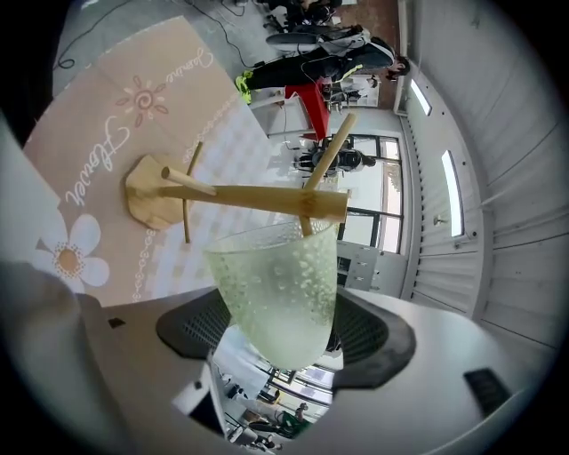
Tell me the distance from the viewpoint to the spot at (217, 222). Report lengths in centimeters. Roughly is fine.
about 38 centimeters
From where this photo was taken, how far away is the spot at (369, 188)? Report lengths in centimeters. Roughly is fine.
about 304 centimeters
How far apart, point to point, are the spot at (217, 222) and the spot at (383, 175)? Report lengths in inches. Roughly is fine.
about 160 inches
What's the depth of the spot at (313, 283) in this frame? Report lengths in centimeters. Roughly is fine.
about 6 centimeters
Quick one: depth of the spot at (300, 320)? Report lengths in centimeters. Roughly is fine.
about 6 centimeters
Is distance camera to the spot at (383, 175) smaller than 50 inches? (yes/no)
no
